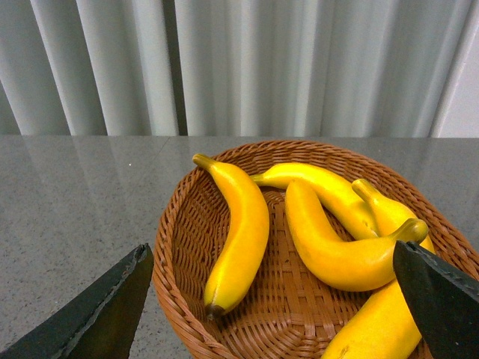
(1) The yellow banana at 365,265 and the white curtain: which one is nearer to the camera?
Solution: the yellow banana
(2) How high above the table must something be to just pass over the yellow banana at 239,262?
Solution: 7.5cm
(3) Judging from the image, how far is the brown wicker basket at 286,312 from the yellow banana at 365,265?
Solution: 7.8cm
